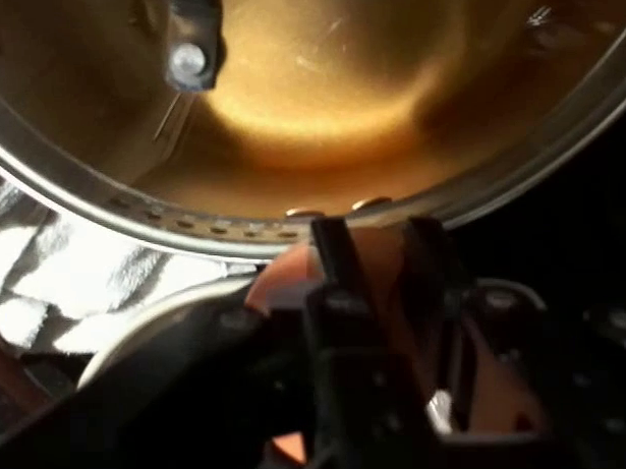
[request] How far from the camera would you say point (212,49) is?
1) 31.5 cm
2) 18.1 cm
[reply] 2)
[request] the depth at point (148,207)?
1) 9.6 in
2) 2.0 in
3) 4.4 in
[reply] 1)
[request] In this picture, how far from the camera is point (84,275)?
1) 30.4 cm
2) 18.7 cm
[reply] 1)
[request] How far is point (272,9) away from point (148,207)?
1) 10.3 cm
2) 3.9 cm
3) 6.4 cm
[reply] 1)
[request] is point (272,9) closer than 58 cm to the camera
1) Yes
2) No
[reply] 1)
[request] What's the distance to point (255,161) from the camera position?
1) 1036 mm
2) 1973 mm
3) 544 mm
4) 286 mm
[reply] 4)
